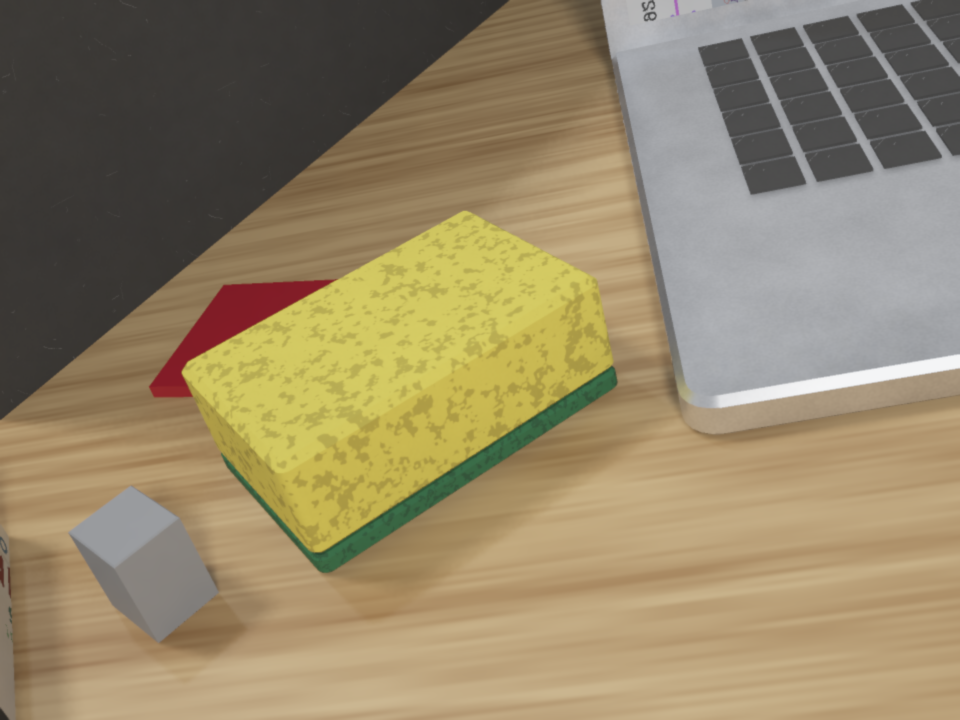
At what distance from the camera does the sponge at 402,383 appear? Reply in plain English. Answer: Maybe 26.7 cm.
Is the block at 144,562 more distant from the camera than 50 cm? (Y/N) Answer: N.
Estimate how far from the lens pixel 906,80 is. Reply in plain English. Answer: That's 37.3 cm.
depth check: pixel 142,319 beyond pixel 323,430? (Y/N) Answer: Y.
